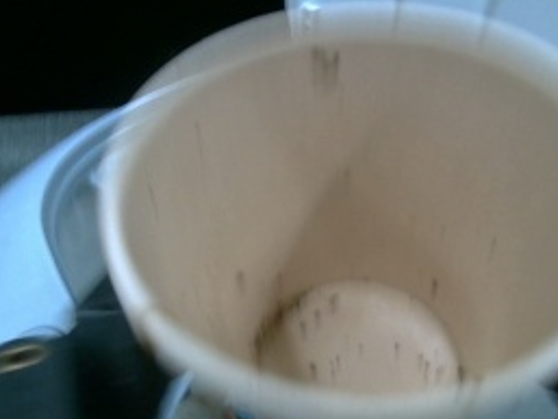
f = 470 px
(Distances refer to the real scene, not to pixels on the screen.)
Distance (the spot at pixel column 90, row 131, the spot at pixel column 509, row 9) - 5.7 inches
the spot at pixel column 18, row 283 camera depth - 5.2 inches
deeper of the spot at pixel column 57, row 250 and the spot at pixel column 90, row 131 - The spot at pixel column 90, row 131
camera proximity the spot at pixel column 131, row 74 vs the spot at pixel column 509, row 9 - The spot at pixel column 509, row 9
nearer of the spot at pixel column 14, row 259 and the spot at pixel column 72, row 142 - The spot at pixel column 14, row 259
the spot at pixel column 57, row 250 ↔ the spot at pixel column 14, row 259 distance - 0.4 inches
